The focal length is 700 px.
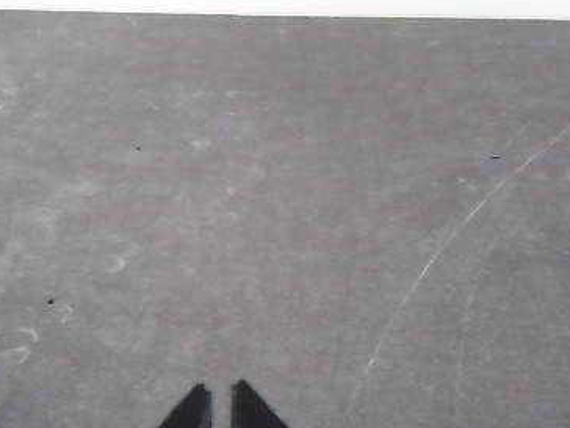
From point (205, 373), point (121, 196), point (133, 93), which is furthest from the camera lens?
point (133, 93)

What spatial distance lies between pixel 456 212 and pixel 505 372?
0.413 feet

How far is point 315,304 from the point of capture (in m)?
0.330

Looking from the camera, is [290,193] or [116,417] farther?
[290,193]

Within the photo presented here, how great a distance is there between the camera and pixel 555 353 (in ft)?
1.028

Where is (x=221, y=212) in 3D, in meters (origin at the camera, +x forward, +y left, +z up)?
(0.395, 0.036, 0.001)

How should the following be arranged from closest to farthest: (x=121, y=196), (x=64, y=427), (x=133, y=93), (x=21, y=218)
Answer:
(x=64, y=427), (x=21, y=218), (x=121, y=196), (x=133, y=93)

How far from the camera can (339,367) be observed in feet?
0.973

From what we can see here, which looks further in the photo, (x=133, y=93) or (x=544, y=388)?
(x=133, y=93)

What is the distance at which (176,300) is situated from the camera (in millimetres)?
328

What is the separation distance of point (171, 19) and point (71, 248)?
396 mm

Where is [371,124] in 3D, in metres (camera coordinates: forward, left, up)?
(0.503, -0.060, 0.062)

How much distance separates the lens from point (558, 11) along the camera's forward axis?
70.0cm

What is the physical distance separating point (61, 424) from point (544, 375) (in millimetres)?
195

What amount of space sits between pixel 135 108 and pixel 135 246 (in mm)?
177

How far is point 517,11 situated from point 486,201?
0.349 meters

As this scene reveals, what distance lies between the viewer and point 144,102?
51.8cm

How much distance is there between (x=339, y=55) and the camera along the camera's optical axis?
621mm

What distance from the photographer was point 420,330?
0.321 metres

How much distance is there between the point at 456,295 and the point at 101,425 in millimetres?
177

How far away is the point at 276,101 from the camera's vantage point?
531mm

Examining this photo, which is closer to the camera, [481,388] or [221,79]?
[481,388]

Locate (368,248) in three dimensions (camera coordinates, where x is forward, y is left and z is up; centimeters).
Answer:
(37.2, -4.3, -1.8)
